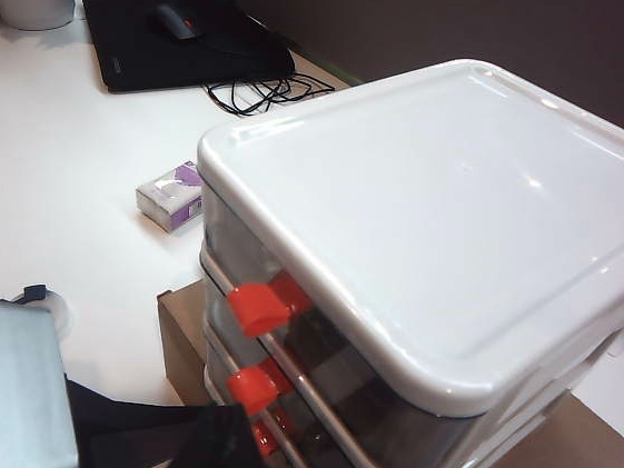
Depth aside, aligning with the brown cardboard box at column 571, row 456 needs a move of 16 cm right and 16 cm down.
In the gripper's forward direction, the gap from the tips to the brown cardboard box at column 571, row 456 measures 11 cm.
